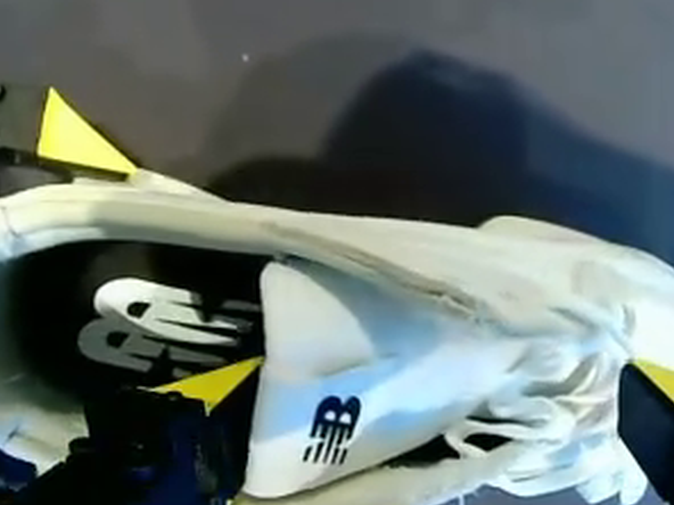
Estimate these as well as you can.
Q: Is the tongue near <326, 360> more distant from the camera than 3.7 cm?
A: yes
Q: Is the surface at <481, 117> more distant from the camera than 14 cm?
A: yes
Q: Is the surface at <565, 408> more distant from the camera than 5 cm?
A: yes
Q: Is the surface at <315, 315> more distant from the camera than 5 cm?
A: yes
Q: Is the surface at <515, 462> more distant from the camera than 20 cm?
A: no
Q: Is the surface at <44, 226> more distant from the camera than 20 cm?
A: no
